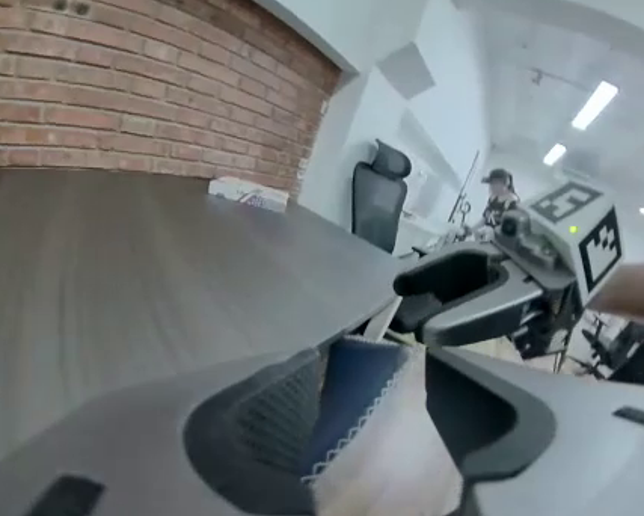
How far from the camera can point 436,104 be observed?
146.0 cm

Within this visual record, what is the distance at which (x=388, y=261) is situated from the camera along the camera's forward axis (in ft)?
2.145

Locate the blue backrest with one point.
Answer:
(349, 400)

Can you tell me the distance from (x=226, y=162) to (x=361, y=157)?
65.2cm

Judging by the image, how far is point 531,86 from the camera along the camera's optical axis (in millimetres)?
1735

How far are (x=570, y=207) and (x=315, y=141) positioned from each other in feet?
3.772

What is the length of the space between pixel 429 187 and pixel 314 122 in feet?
7.085

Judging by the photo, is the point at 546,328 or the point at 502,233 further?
the point at 502,233

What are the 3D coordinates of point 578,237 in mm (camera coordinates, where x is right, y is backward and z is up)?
(169, -93, 10)

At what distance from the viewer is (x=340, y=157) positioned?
39.81 inches

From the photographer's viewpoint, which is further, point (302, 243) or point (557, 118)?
point (557, 118)

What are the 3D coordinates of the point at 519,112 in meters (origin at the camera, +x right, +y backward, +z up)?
(3.210, -2.444, 2.466)

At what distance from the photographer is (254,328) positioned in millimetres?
285

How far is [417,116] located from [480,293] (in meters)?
1.687

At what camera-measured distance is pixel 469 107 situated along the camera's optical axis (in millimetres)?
1994

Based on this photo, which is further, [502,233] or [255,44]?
[255,44]

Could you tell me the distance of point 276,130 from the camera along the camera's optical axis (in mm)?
917

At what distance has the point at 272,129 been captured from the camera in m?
0.899
